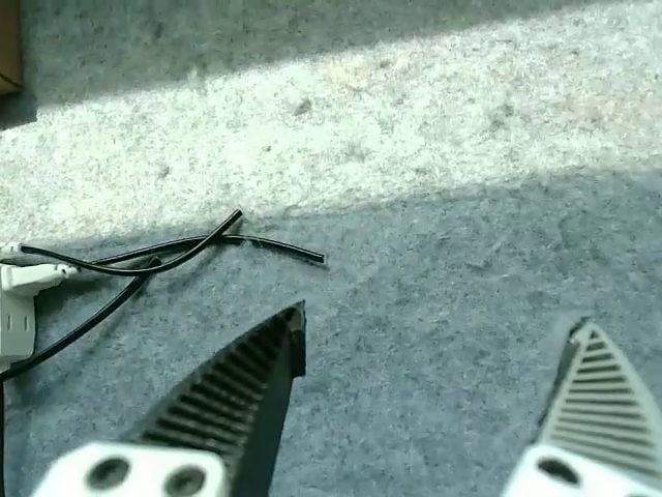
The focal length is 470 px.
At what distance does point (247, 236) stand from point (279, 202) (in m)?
0.025

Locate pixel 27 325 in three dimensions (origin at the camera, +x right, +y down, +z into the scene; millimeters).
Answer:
(-160, 40, 246)

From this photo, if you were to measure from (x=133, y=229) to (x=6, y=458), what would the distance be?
0.133m

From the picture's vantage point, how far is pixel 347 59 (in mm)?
262

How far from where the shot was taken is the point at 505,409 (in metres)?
0.216

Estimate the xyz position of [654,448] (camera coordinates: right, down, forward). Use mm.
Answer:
(54, 33, 78)

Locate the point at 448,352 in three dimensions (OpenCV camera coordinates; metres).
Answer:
(0.056, 0.049, 0.225)

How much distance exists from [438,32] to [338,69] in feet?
0.192

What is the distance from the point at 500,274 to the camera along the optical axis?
0.229 m

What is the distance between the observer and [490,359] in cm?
22.2

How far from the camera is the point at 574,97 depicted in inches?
9.59

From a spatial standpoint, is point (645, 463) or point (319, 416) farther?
point (319, 416)

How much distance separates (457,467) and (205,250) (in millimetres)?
163

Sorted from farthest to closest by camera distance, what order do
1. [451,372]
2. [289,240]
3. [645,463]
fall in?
[289,240]
[451,372]
[645,463]

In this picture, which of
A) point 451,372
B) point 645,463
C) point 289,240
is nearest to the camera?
point 645,463

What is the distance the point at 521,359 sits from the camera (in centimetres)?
22.1

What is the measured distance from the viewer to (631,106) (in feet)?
0.785

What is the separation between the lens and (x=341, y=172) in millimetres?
249

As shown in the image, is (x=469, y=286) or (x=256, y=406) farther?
(x=469, y=286)

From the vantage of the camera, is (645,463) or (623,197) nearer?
(645,463)

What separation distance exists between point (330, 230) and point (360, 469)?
116mm

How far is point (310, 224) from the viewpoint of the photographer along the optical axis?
24.5 centimetres

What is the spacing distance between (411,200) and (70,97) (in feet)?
0.684
